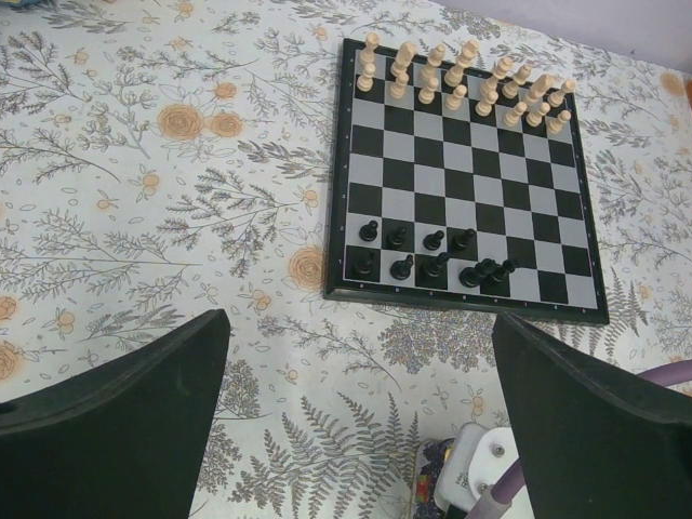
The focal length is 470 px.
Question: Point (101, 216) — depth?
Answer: 0.389 meters

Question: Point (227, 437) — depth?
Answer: 0.351 meters

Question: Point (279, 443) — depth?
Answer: 0.356 meters

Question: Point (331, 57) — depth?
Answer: 0.499 meters

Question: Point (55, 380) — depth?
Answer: 0.341 meters

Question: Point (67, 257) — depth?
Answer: 0.372 meters

